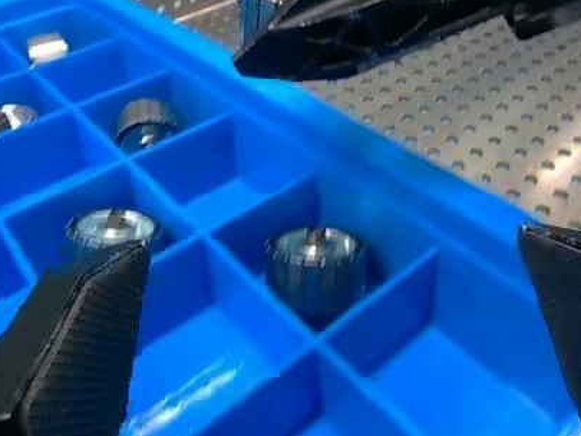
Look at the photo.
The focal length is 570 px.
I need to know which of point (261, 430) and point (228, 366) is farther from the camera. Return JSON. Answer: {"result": "point (228, 366)"}
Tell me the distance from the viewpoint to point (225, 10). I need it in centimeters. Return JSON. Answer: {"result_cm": 46.6}
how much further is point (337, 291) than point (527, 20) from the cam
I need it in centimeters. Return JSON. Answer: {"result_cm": 4.9}
